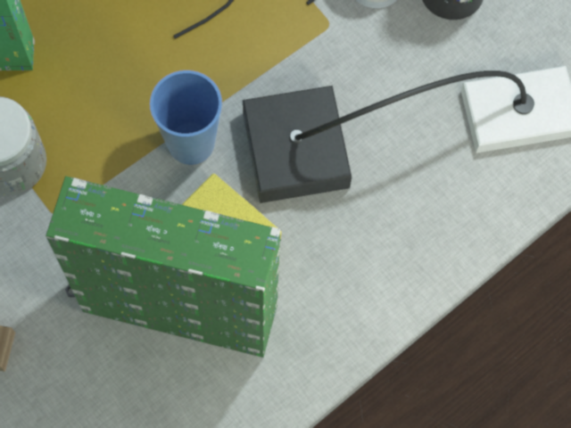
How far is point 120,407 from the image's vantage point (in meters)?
1.448

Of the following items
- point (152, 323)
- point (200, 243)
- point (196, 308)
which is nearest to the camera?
point (200, 243)

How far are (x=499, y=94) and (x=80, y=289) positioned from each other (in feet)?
1.686

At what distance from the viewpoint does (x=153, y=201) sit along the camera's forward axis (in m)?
1.237

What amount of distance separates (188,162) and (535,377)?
3.250ft

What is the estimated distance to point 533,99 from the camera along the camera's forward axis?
153.4cm

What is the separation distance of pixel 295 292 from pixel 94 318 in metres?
0.218

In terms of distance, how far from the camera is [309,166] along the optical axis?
58.88 inches

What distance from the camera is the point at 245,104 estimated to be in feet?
4.978

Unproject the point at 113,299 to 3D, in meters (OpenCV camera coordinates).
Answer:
(-0.172, 0.086, 1.387)

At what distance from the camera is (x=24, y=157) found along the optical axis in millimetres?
1448

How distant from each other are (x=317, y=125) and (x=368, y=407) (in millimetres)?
881

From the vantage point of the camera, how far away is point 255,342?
4.627ft

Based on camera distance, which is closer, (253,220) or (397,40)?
(253,220)

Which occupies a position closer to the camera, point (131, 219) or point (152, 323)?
point (131, 219)

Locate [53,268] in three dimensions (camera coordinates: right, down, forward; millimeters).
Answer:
(-251, 59, 1496)

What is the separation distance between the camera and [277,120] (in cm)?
151.2
